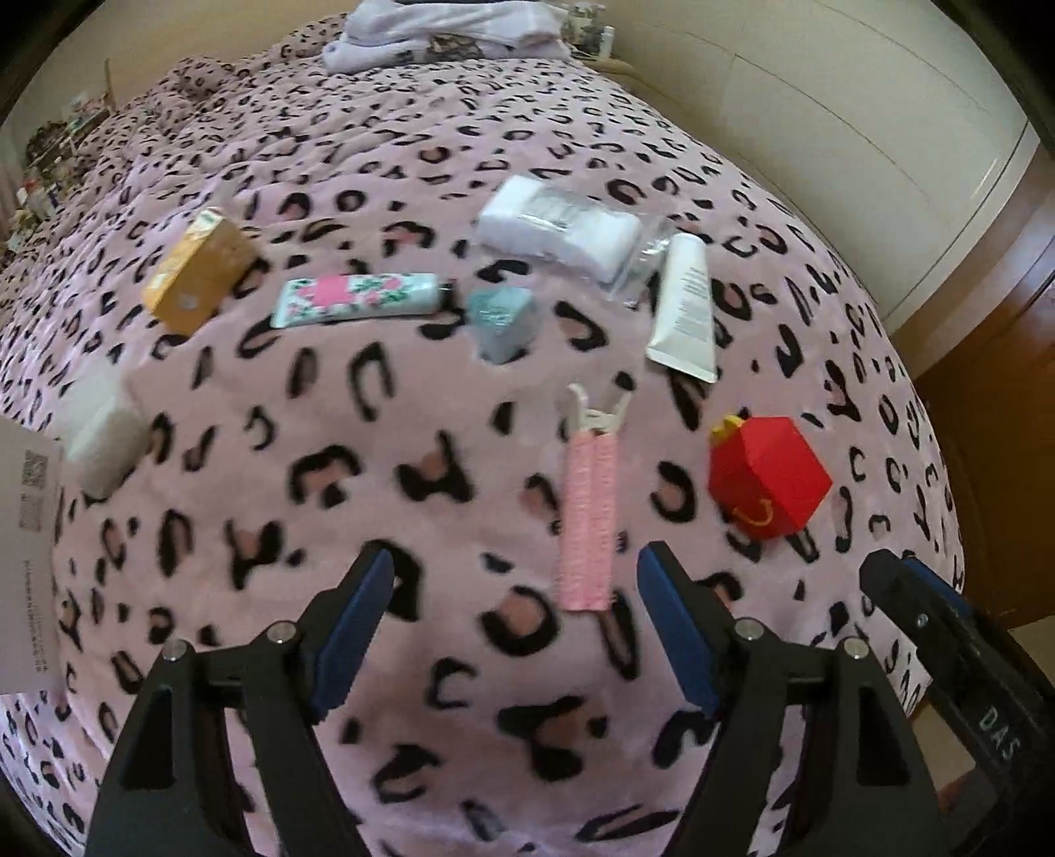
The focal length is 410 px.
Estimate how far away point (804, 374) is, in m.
0.233
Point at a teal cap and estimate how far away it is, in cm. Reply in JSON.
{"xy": [500, 320], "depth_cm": 19.8}
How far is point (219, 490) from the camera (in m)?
0.171
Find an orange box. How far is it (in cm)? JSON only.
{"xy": [198, 271], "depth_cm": 18.7}
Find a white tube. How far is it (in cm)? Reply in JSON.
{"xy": [687, 306], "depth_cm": 21.5}
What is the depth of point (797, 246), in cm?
27.9
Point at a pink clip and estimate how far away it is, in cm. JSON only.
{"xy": [589, 507], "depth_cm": 17.6}
